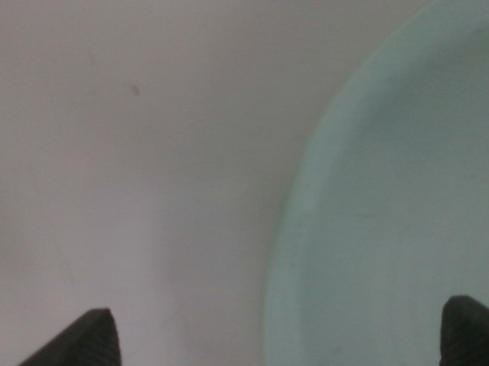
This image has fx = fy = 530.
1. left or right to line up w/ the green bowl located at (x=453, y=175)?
Right
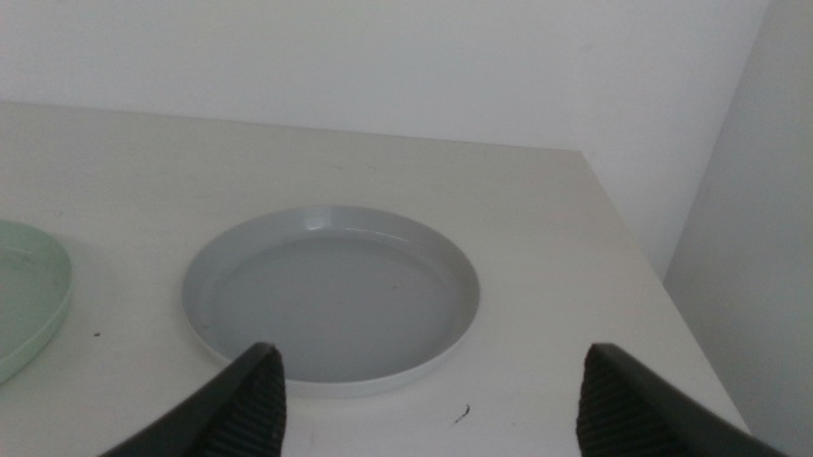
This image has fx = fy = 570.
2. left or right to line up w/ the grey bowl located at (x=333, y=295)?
Left
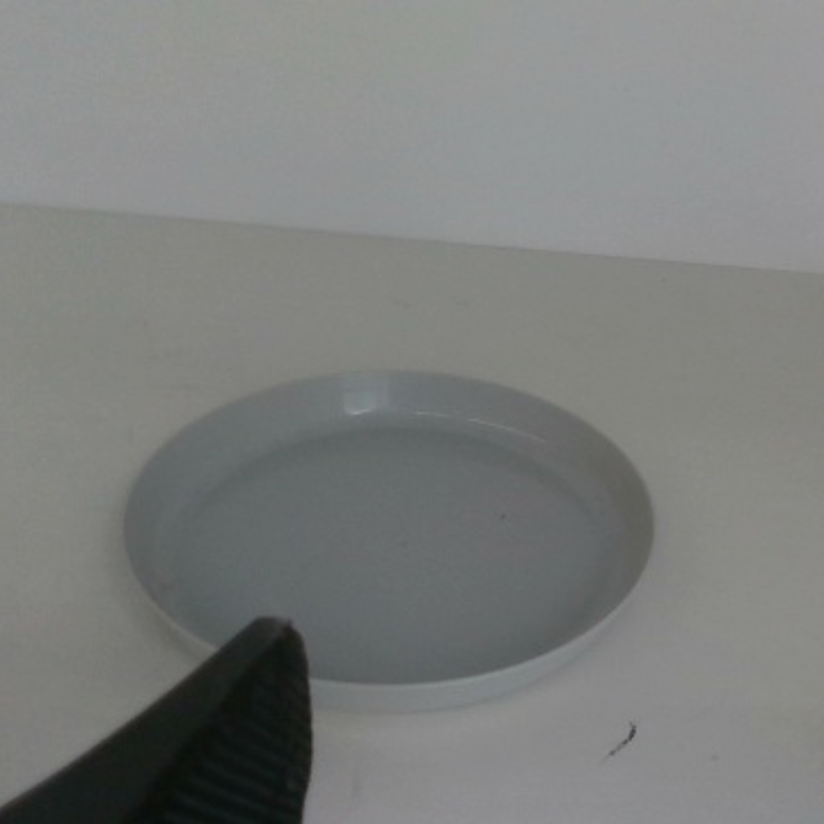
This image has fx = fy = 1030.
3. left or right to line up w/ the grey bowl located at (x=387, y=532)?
Left
